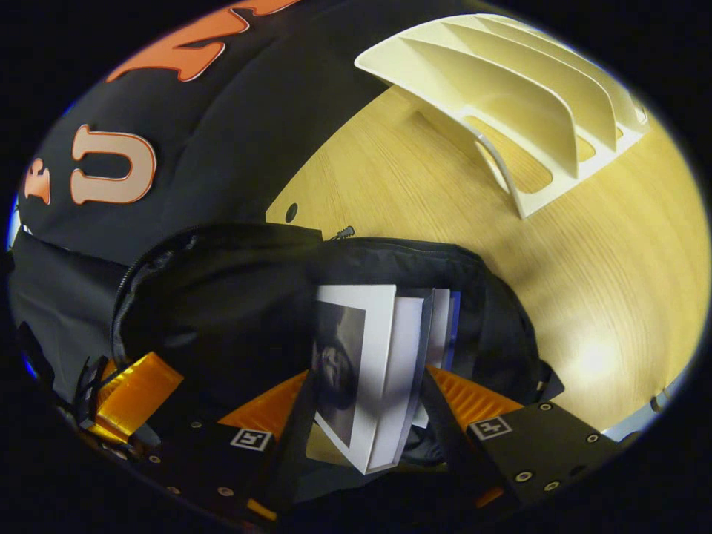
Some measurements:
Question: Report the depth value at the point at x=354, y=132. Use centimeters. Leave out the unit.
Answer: 45.1

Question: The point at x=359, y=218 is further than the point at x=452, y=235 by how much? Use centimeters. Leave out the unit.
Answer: 11.9

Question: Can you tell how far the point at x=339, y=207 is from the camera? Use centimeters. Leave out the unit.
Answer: 43.1

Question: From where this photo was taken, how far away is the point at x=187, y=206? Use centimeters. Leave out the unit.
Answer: 52.4

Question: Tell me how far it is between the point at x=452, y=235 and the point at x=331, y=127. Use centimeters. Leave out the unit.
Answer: 44.0

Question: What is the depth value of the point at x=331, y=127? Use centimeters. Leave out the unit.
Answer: 48.4

